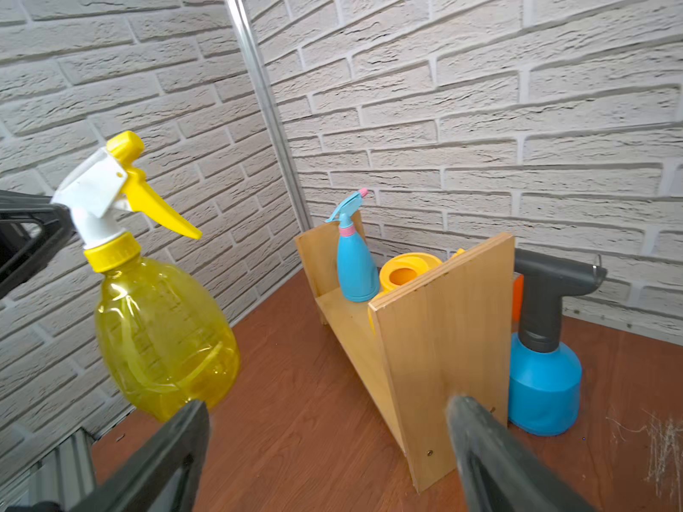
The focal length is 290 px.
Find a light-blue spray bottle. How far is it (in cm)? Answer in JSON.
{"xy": [359, 278], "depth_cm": 57.5}
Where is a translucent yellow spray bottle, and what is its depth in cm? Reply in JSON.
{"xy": [168, 347], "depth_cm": 20.3}
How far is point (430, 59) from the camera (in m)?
0.503
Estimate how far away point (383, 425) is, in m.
0.459
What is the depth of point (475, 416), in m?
0.083
